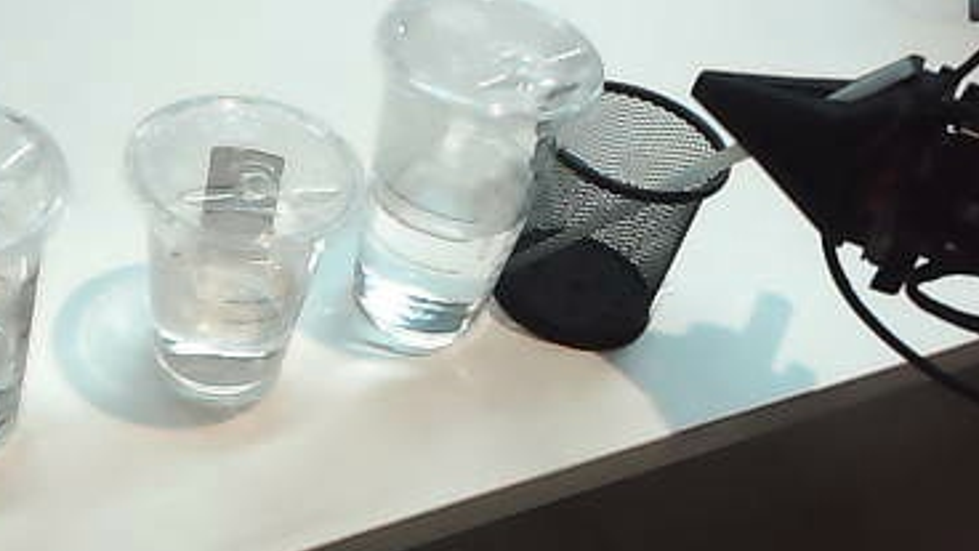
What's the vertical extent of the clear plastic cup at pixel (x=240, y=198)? Approximately 0.111m.
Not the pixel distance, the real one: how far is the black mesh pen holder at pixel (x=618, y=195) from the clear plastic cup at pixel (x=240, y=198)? Approximately 0.178m.
